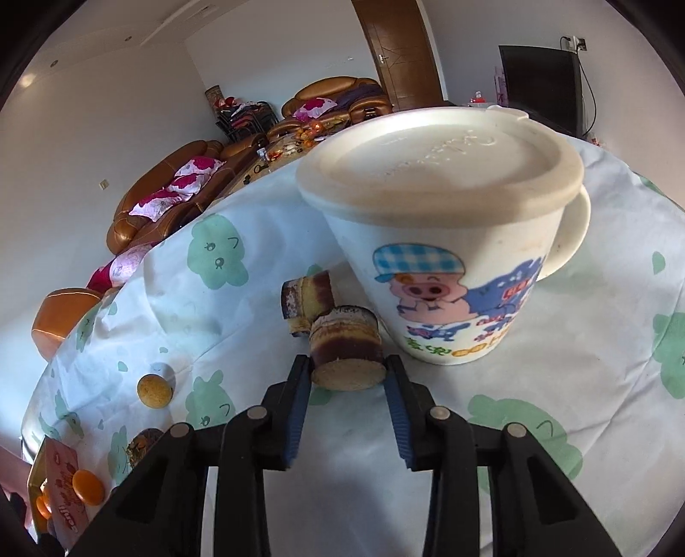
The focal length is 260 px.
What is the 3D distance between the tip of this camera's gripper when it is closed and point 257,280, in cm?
9.0

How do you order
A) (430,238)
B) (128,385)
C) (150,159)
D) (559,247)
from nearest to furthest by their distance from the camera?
(430,238), (559,247), (128,385), (150,159)

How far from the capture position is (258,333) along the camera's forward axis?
171mm

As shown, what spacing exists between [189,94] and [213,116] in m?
0.59

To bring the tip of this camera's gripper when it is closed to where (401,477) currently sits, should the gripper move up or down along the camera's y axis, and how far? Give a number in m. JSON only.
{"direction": "down", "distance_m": 0.042}

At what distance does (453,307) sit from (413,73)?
4.38 meters

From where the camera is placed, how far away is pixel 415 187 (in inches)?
2.57

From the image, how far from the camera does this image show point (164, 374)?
6.69 inches

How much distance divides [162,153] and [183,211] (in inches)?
59.68

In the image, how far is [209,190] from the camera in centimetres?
199.9

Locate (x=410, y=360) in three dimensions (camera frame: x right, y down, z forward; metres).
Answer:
(0.034, 0.034, 0.130)

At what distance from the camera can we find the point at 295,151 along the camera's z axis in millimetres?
1549

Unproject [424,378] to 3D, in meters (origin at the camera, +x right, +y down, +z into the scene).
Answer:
(0.039, 0.041, 0.121)

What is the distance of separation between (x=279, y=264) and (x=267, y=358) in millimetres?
64

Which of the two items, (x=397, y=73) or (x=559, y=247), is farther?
(x=397, y=73)

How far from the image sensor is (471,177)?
0.06 m

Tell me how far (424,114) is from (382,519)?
183 millimetres

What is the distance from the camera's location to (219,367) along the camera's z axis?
162 millimetres

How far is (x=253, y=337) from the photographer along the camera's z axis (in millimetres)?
170

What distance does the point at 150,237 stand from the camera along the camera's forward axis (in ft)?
4.90

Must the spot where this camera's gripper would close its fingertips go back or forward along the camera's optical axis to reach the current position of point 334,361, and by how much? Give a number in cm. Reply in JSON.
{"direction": "back", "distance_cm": 2.6}

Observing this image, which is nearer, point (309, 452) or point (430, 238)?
point (430, 238)

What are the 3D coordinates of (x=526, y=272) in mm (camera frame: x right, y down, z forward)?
(54, -7, 65)

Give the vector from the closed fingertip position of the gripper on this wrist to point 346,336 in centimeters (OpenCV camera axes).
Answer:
(-0.1, -1.9, -1.8)

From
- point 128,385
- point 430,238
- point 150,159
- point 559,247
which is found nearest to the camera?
point 430,238

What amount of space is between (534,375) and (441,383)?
4.9 centimetres

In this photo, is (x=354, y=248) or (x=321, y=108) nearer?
(x=354, y=248)
